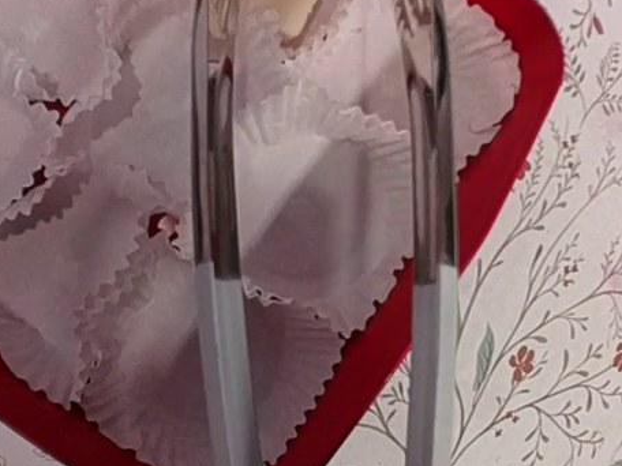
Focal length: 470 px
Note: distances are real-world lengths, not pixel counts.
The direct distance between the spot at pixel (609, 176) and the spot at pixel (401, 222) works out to 5 inches.
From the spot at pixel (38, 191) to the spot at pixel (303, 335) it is 4 inches.
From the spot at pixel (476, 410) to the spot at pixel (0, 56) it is 9 inches.
